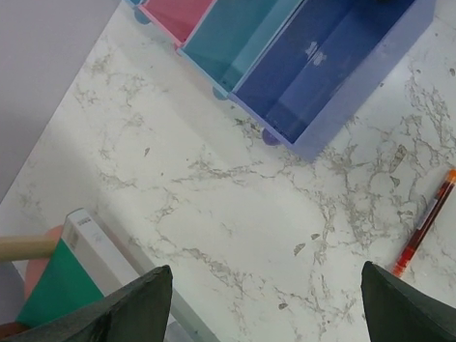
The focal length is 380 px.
(1) Is the pink bin at [177, 11] right of the gripper or left of it?
Solution: left
